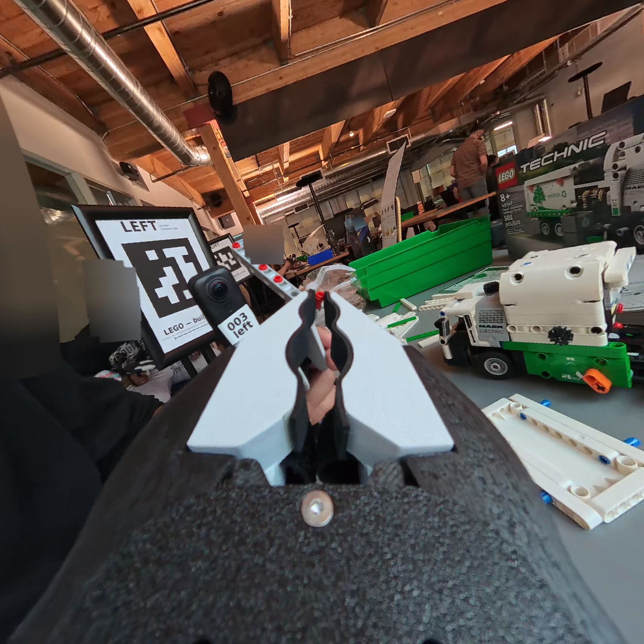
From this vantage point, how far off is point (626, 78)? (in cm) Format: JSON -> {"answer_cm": 445.5}
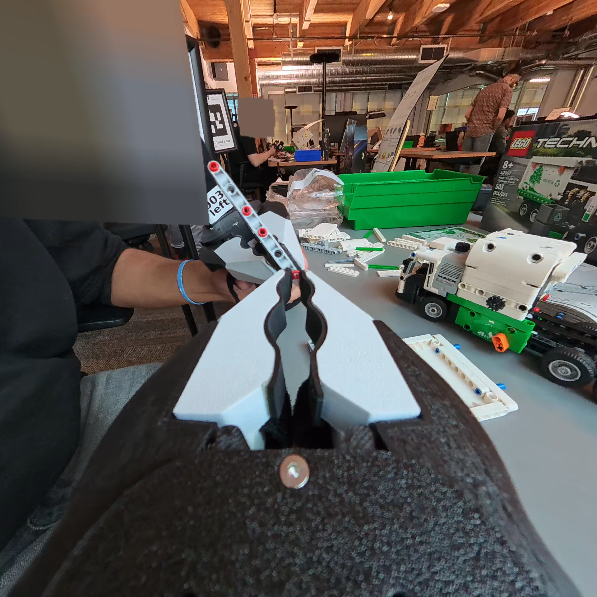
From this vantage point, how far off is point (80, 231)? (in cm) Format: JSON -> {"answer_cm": 33.9}
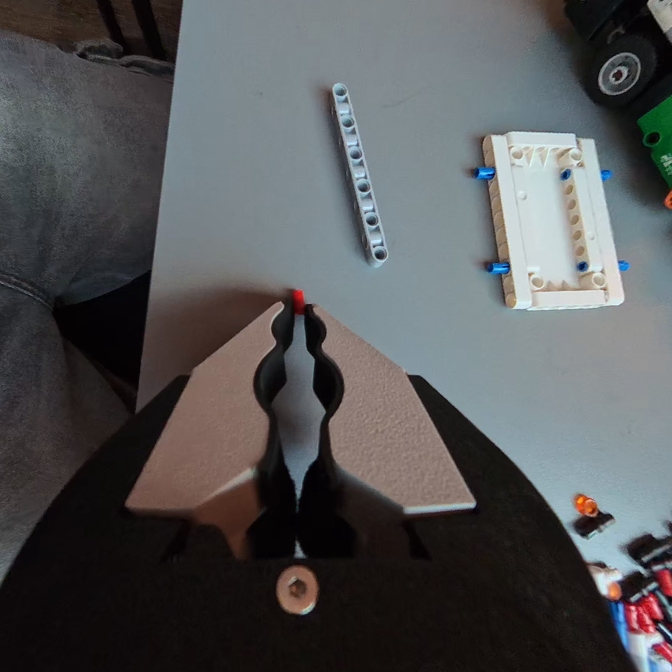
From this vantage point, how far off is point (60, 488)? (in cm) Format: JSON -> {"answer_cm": 23.8}
